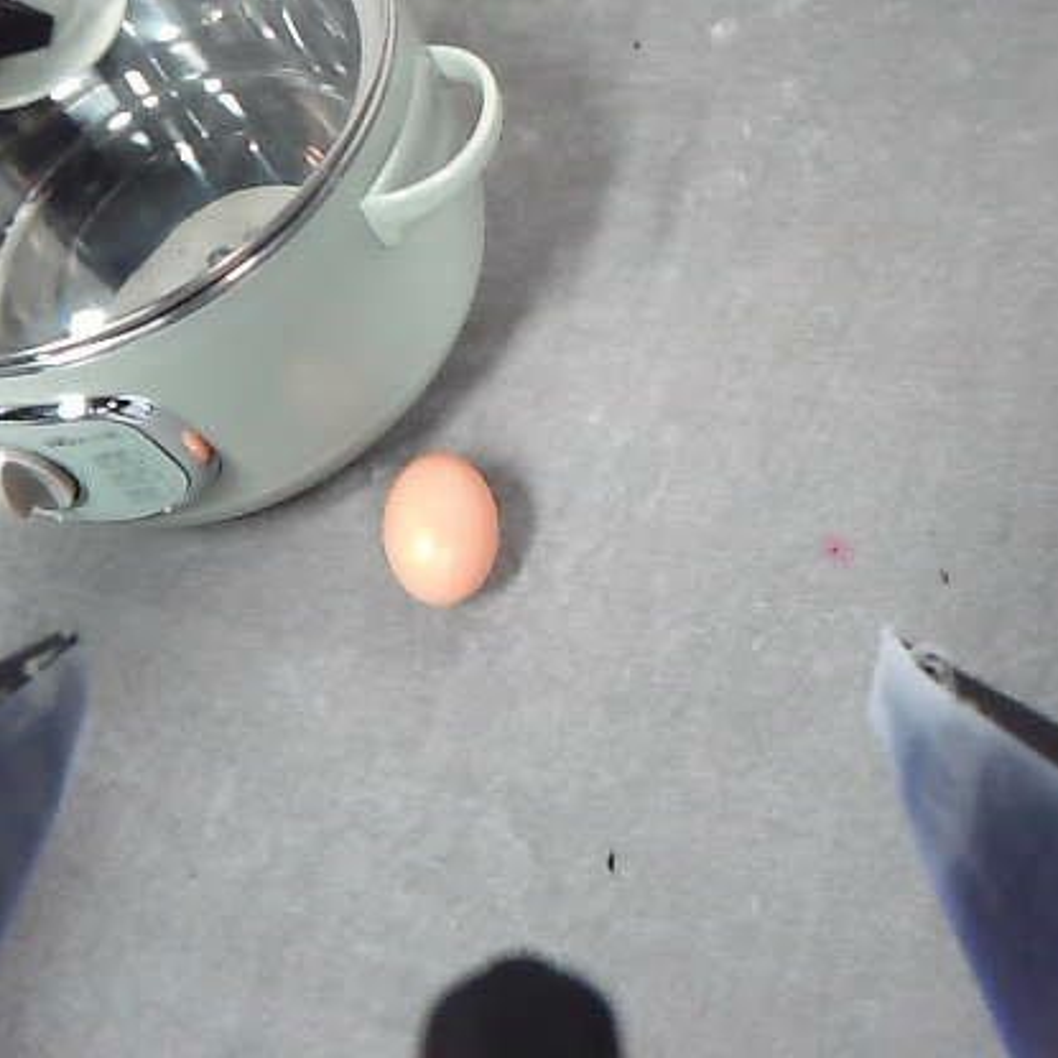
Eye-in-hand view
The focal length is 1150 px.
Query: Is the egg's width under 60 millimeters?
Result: Yes.
